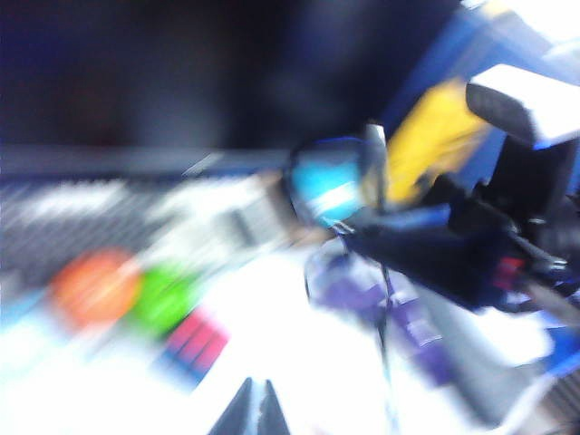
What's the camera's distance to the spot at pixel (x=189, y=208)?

24.1 inches

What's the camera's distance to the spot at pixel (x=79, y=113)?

13.4 inches

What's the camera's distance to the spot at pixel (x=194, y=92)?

15.5 inches

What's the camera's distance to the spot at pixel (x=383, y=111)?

25.4 inches

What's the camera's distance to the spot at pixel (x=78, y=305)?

15.4 inches

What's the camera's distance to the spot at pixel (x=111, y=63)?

12.7 inches

